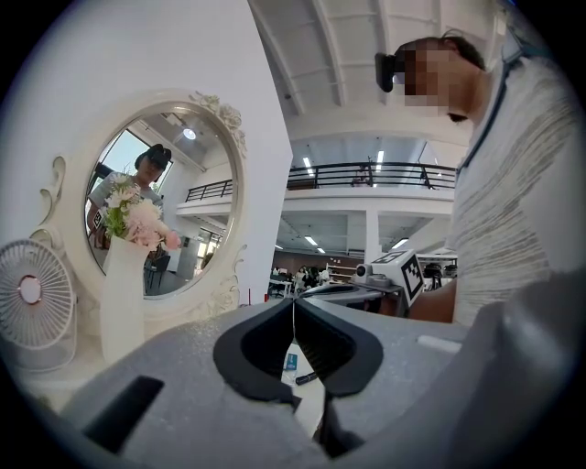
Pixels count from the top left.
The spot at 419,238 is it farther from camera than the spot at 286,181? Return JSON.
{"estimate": true}
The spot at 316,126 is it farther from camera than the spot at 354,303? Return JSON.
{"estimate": true}
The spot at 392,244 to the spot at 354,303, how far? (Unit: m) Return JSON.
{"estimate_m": 5.22}
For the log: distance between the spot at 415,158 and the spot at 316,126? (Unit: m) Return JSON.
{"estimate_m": 3.69}
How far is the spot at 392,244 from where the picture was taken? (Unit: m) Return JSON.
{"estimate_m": 4.17}
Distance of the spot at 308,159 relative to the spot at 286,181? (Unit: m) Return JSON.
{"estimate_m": 3.90}
